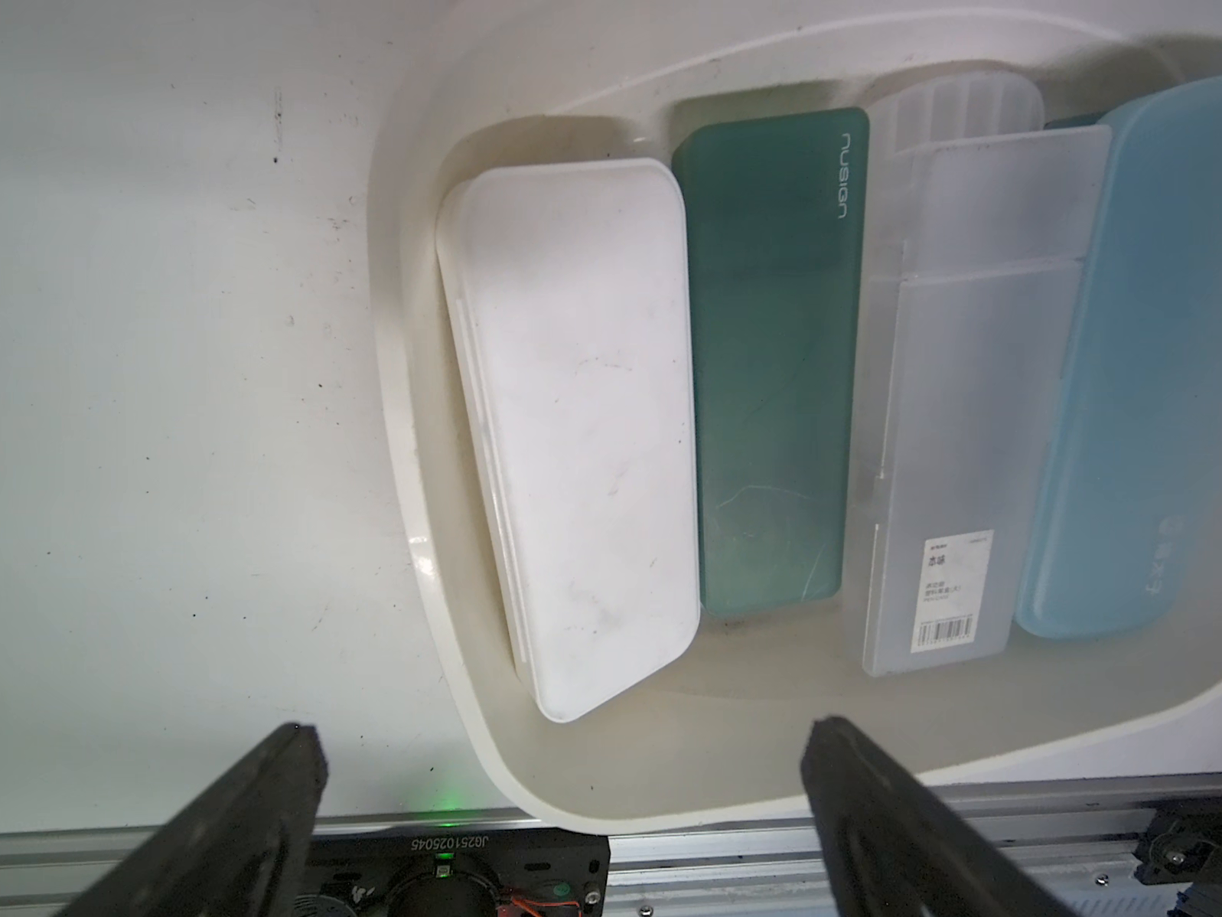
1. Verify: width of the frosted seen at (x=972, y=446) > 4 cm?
yes
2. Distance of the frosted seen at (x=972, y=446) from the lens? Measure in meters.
0.215 m
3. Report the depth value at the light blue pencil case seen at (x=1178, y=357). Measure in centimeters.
20.9 cm
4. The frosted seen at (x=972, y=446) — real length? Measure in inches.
8.3 in
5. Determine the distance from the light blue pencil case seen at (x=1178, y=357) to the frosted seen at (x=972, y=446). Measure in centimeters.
8.7 cm
